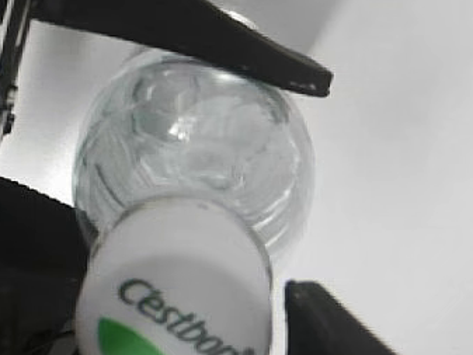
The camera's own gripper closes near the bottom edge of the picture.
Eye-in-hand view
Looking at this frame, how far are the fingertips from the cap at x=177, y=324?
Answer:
Roughly 2 centimetres.
